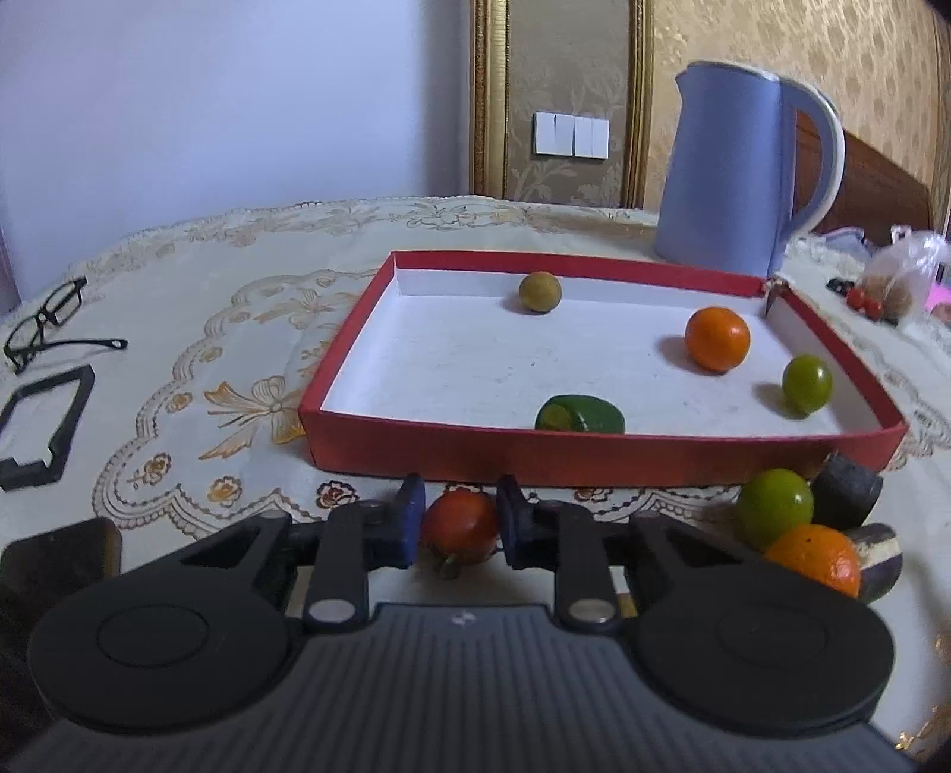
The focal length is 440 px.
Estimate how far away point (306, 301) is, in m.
0.323
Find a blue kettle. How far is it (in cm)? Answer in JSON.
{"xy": [734, 173], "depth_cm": 33.5}
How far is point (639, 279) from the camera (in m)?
0.310
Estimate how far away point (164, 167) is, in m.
0.726
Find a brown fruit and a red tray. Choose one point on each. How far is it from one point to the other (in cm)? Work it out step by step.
Brown fruit: pixel (539, 292), depth ≈ 28.9 cm
Red tray: pixel (594, 455), depth ≈ 16.1 cm
Offset in the image plane ≈ 8.6 cm
Depth offset = 28.9 - 16.1 = 12.8 cm
Total distance = sqrt(offset in the image plane^2 + depth offset^2) = sqrt(8.6^2 + 12.8^2) = 15.4 cm
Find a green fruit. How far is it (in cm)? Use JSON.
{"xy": [806, 383], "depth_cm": 19.9}
